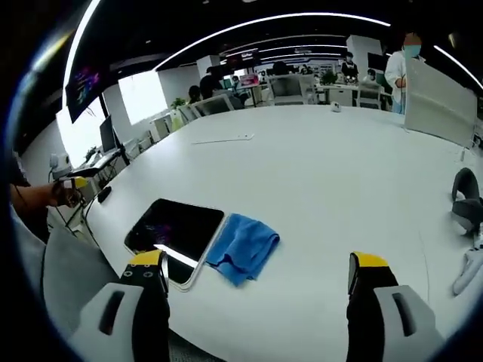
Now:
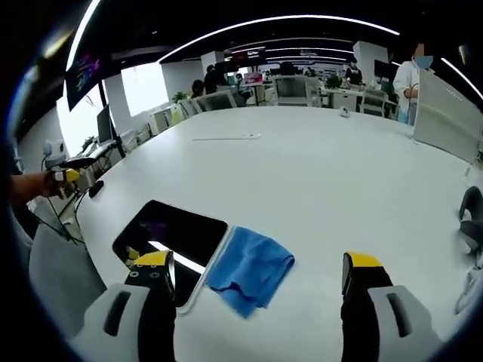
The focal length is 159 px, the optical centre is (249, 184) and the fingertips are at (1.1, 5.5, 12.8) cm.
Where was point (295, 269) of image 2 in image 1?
[280, 246]
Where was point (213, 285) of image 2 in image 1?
[211, 261]
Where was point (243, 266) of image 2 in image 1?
[235, 243]
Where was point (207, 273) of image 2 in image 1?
[206, 253]
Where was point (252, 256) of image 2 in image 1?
[243, 235]
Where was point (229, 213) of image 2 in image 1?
[225, 203]
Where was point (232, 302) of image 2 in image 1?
[226, 273]
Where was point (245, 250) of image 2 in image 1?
[237, 230]
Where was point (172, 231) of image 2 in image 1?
[177, 223]
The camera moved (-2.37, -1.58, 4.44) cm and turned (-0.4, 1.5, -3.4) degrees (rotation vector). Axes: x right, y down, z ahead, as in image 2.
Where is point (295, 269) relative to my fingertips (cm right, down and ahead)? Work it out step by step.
Match in image 1: (280, 246)
Lens distortion: too large to triangulate
Estimated depth ≈ 17.4 cm
Right of the camera ≈ 5.8 cm
Down from the camera ≈ 10.8 cm
From the fingertips = (right, down, depth) - fingertips = (5.8, 10.8, 17.4) - (1.1, 5.5, 12.8) = (4.7, 5.3, 4.6) cm
Between the fingers? no
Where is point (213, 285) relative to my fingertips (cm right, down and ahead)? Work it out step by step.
Match in image 1: (211, 261)
Lens distortion: too large to triangulate
Estimated depth ≈ 16.6 cm
Right of the camera ≈ -4.4 cm
Down from the camera ≈ 12.6 cm
From the fingertips = (right, down, depth) - fingertips = (-4.4, 12.6, 16.6) - (1.1, 5.5, 12.8) = (-5.5, 7.1, 3.8) cm
Between the fingers? no
